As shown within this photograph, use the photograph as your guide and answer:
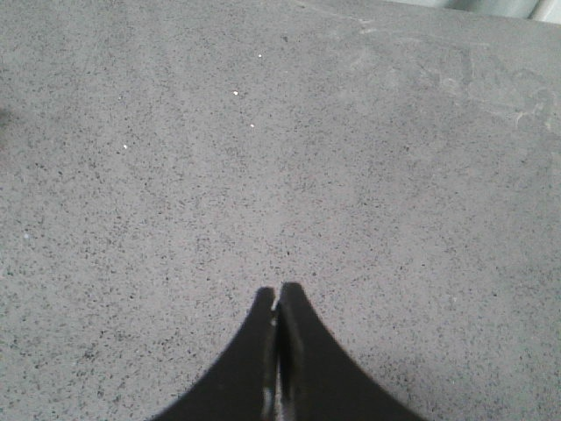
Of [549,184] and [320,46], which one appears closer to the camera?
[549,184]

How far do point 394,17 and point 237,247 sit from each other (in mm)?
406

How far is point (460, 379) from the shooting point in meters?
0.31

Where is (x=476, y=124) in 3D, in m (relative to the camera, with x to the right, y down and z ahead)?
(0.216, -0.082, 0.474)

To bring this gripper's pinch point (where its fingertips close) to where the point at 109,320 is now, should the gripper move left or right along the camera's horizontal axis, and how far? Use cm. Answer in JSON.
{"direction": "left", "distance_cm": 12.1}

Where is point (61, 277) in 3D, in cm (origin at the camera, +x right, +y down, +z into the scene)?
(-15.8, 5.7, 31.9)

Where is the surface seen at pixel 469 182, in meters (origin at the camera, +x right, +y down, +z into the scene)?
(0.187, -0.017, 0.424)

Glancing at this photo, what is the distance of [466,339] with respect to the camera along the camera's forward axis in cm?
33.1

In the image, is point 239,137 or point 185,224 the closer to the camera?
point 185,224

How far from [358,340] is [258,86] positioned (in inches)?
11.12

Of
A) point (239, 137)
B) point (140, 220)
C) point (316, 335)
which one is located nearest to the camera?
point (316, 335)

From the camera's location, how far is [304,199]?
1.271 ft

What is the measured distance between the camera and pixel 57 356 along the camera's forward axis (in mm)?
288

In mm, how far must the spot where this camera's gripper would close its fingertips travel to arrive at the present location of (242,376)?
45

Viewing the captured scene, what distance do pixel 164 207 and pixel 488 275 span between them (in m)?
0.28

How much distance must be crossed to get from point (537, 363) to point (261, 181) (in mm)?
261

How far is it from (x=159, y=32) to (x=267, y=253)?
305 mm

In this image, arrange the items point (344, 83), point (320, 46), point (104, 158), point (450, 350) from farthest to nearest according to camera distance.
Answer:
point (320, 46), point (344, 83), point (104, 158), point (450, 350)

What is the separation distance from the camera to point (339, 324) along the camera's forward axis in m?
0.33

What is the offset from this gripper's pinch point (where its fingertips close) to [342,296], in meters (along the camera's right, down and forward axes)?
(0.048, 0.043, 0.221)

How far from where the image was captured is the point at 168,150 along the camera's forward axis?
401mm

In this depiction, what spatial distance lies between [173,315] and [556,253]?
334 mm

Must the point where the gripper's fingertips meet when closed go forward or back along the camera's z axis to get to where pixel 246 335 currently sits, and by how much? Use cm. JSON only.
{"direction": "back", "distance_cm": 2.9}

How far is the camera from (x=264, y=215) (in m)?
0.37

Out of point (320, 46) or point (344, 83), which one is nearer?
point (344, 83)

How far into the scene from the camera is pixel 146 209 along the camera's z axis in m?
0.36

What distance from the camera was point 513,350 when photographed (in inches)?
13.04
